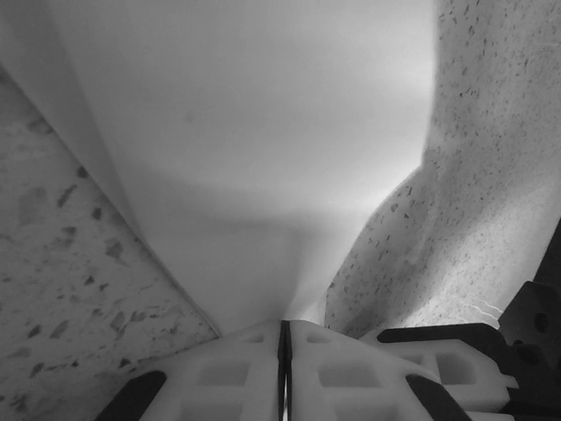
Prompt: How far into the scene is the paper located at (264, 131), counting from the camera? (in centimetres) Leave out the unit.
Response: 7.3

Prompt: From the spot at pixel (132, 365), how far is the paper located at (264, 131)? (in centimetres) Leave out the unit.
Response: 5.4

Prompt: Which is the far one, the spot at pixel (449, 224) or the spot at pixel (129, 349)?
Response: spot at pixel (449, 224)

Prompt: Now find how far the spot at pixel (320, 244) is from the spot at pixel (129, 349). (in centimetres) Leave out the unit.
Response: 5.5

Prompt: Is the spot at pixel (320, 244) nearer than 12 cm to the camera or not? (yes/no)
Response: Yes

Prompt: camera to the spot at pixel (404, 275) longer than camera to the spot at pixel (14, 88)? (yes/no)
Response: Yes

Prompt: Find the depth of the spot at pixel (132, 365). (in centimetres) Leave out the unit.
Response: 6.6

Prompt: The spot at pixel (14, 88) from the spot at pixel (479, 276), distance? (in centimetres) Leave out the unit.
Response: 28.0

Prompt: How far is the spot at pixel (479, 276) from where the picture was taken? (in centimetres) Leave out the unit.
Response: 24.8

